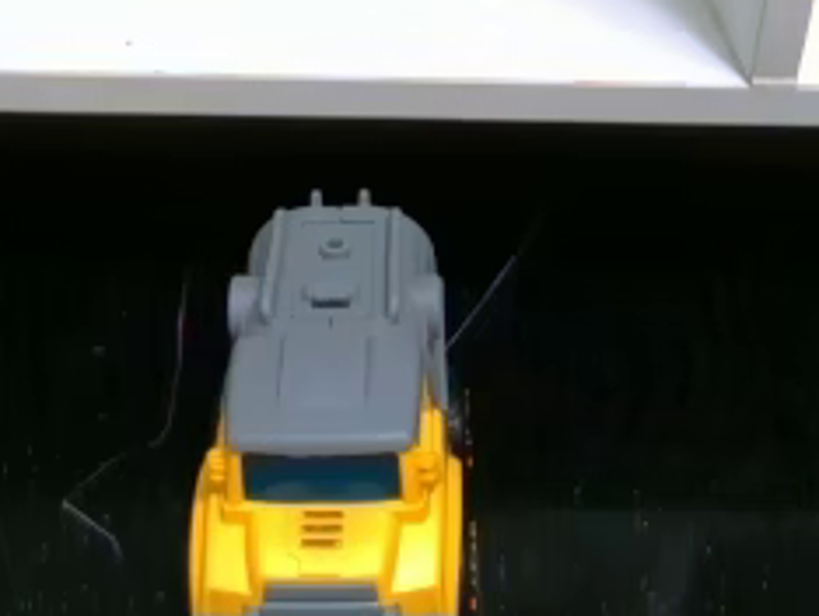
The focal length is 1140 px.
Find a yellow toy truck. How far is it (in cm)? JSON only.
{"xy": [327, 516], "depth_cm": 23.2}
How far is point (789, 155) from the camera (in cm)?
45.6
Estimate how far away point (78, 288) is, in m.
0.371
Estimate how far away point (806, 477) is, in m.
0.313
